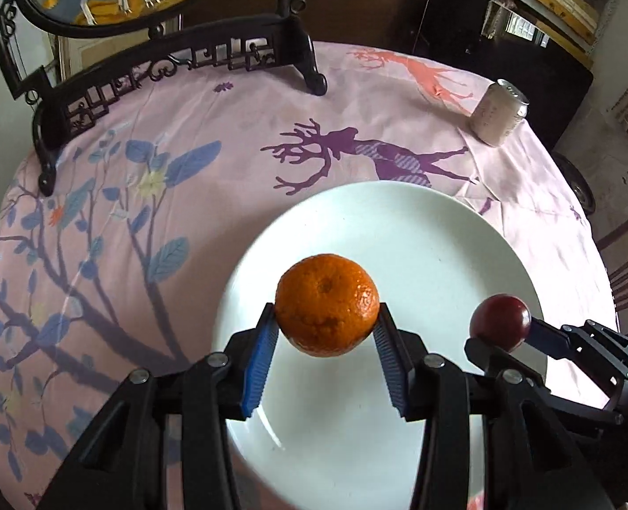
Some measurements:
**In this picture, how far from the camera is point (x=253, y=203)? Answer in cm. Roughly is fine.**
22

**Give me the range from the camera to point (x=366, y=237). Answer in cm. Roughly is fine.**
21

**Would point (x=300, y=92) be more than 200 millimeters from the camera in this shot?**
Yes.

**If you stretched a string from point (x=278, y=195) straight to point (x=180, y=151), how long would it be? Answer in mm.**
118

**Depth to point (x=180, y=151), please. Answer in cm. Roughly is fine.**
23

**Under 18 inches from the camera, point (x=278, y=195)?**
Yes.

